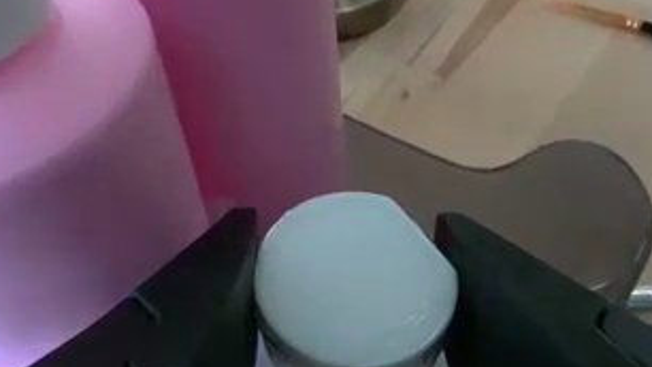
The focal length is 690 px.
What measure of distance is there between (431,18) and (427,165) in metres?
0.15

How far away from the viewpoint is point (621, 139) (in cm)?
25.6

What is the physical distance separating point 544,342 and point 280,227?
1.52 inches

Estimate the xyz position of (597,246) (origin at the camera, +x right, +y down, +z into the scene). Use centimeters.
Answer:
(5.3, 1.2, 13.9)

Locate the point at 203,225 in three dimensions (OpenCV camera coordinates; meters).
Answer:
(-0.021, 0.007, 0.115)

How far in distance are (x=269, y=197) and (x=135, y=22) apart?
63 mm

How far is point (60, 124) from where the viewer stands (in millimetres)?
78

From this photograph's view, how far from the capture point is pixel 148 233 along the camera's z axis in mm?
97

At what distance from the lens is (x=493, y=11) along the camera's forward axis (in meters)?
0.31

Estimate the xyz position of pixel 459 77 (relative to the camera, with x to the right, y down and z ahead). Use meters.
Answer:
(0.054, -0.043, 0.283)

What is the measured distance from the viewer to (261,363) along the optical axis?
0.332 ft

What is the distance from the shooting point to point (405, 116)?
0.888ft

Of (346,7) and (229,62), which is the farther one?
(346,7)

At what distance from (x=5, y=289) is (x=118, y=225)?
0.02m

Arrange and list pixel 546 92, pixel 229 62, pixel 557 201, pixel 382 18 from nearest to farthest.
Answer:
pixel 229 62, pixel 557 201, pixel 546 92, pixel 382 18

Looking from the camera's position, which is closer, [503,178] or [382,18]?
[503,178]

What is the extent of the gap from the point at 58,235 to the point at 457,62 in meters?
0.23

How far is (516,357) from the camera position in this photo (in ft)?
0.25

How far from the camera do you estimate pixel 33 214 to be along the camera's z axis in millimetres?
81

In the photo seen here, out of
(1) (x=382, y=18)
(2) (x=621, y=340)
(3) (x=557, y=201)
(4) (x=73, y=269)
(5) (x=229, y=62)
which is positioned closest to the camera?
(2) (x=621, y=340)

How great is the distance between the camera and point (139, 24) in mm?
91

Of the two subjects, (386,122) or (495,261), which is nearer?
(495,261)
